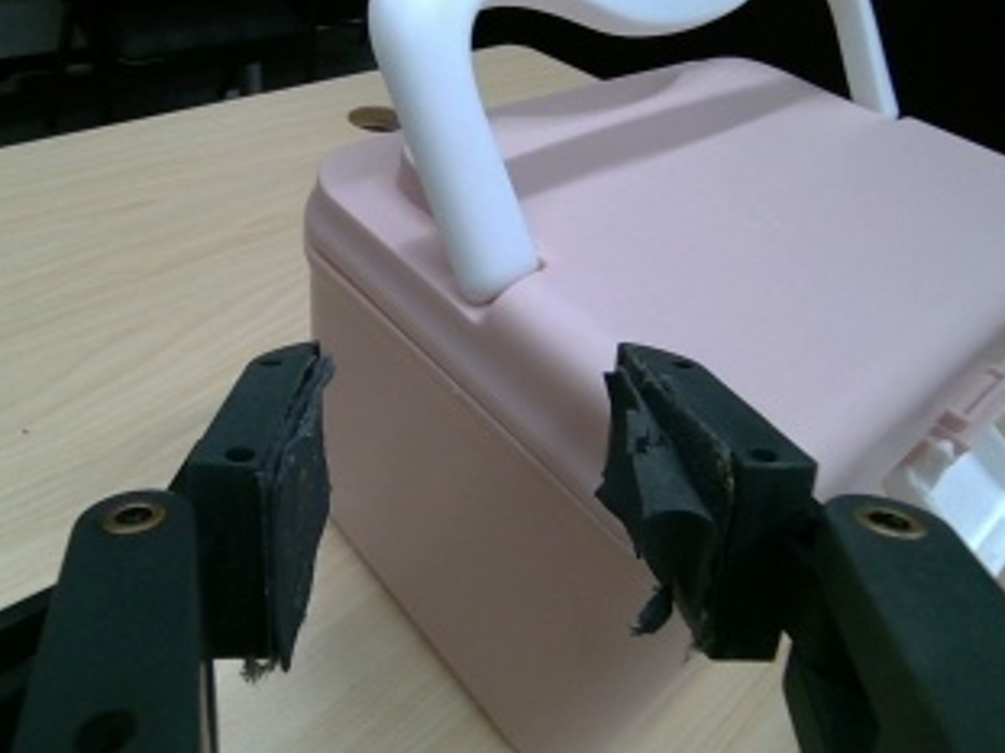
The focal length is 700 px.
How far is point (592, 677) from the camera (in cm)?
17.3
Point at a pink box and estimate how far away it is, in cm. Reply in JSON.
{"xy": [790, 237], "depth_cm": 17.6}
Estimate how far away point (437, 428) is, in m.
0.181
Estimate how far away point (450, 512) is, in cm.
19.4
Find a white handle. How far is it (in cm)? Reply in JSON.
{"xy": [421, 11], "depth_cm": 14.1}
